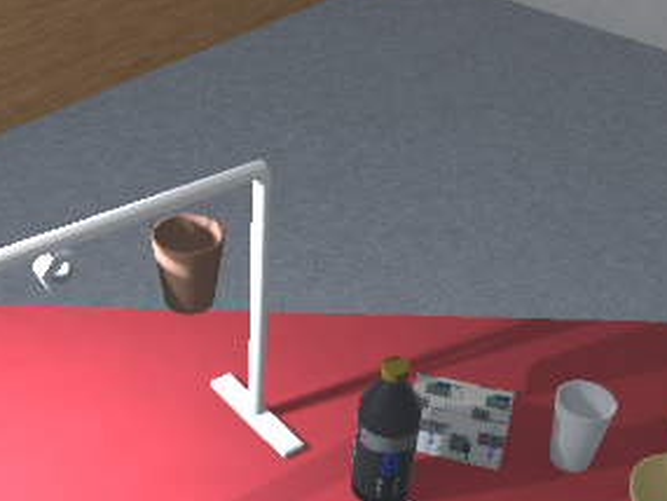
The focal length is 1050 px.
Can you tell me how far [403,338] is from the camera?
4.827ft

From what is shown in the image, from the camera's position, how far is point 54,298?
8.949 ft

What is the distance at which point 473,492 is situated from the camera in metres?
1.240

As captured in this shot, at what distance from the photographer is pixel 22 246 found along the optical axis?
0.955 metres

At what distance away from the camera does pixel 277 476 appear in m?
1.239

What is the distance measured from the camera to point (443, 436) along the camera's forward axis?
4.152 ft

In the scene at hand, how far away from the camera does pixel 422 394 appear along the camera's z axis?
1.270 m
